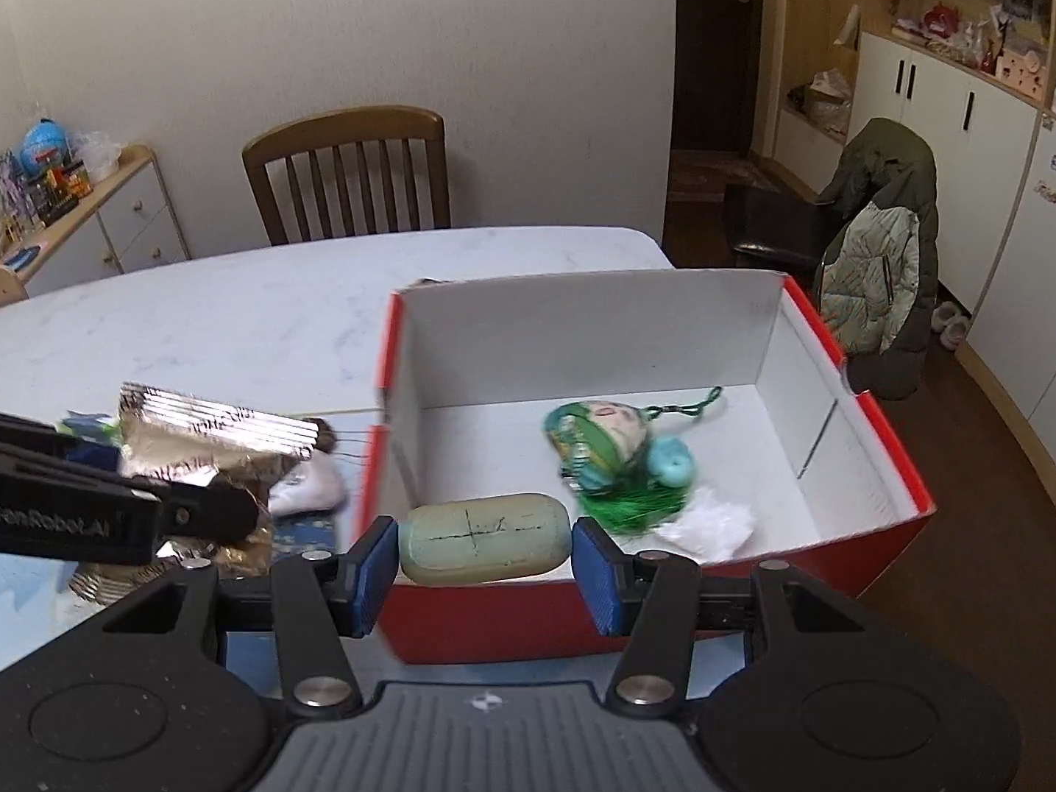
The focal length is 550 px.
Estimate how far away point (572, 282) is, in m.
0.35
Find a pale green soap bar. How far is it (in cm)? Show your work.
Position in the image: (512, 536)
Edges: (479, 498), (489, 581)
Apparent span = sqrt((489 - 479)^2 + (581 - 498)^2) = 84 px
Physical span: about 2.2 cm
Depth = focal length * physical span / apparent span = 550 * 2.2 / 84 = 14.4 cm
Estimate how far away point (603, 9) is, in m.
0.98
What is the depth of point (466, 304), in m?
0.36
